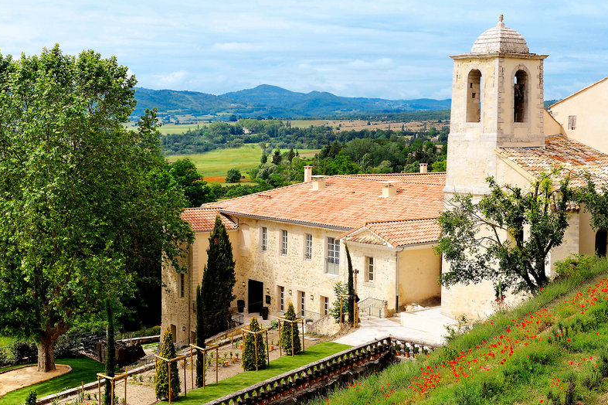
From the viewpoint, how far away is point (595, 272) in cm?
1939

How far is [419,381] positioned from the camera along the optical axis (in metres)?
15.5

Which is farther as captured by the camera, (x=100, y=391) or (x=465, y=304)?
(x=465, y=304)

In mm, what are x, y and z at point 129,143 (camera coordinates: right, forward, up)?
(-8400, 31466, 2843)

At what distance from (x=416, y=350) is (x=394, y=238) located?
21.6 feet

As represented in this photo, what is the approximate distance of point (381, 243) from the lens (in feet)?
89.8

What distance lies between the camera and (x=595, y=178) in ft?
73.6

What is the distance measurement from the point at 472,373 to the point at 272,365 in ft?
32.0

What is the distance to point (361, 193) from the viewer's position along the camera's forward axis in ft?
115

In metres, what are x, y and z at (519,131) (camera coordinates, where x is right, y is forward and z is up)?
(7.79, 23.63, 2.58)

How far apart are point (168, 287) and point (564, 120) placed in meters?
22.0

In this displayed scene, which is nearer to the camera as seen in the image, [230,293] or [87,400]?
[87,400]

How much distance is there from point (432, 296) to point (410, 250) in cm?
261

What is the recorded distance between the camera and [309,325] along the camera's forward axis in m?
27.5

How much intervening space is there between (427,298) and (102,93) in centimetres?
1791

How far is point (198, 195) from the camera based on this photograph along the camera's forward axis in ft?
197

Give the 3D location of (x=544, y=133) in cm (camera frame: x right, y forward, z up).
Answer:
(917, 2496, 264)

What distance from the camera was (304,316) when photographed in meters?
31.9

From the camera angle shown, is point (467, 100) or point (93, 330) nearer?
point (467, 100)

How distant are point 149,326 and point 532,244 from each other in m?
31.4

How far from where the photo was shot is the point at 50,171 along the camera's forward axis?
26.4m

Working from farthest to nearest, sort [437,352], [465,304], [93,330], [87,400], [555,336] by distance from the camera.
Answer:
[93,330] → [465,304] → [87,400] → [437,352] → [555,336]

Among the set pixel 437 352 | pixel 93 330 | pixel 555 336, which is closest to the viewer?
pixel 555 336
